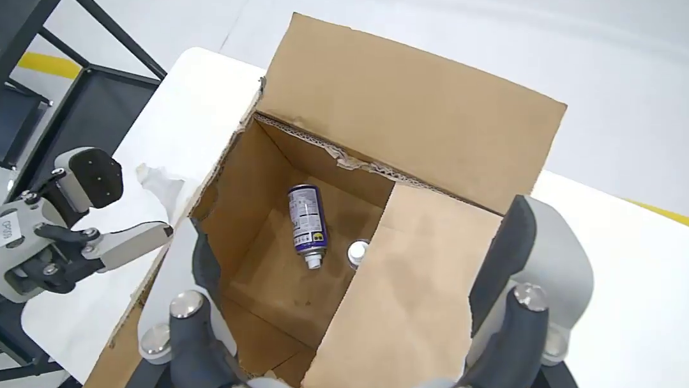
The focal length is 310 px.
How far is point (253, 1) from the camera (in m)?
1.418
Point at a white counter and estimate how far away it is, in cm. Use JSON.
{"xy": [637, 265], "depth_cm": 40.4}
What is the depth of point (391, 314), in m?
0.271
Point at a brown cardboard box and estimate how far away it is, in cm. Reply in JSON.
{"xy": [412, 104], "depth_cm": 31.8}
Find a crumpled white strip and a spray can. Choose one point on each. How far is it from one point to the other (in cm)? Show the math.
Crumpled white strip: pixel (158, 179), depth ≈ 52.4 cm
Spray can: pixel (308, 225), depth ≈ 42.6 cm
Gap in the image plane ≈ 28.8 cm
Depth gap = 52.4 - 42.6 = 9.8 cm
Total distance = √(gap in the image plane² + depth gap²) = √(28.8² + 9.8²) = 30.4 cm
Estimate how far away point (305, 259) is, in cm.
44.0
